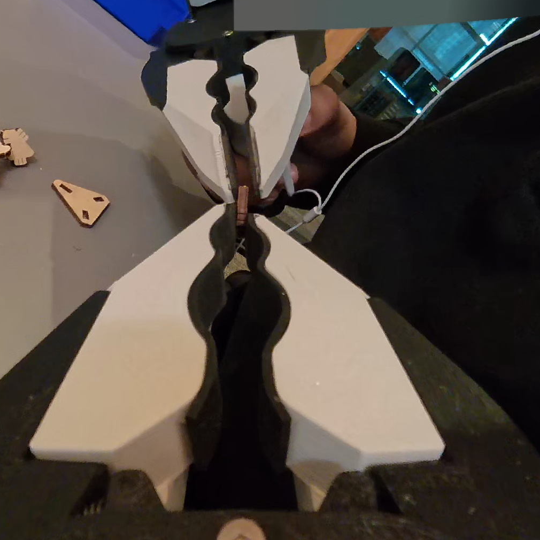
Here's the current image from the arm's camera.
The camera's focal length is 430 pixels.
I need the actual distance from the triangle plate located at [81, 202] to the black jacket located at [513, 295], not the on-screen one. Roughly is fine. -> The 3D distance between the triangle plate located at [81, 202] and the black jacket located at [513, 295] comes to 19 centimeters.
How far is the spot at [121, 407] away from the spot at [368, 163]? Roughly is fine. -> The estimated distance from the spot at [368, 163] to the spot at [121, 407] is 21 centimeters.
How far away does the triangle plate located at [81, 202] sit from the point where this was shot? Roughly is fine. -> Seen from the camera, the triangle plate located at [81, 202] lies at a depth of 21 centimeters.
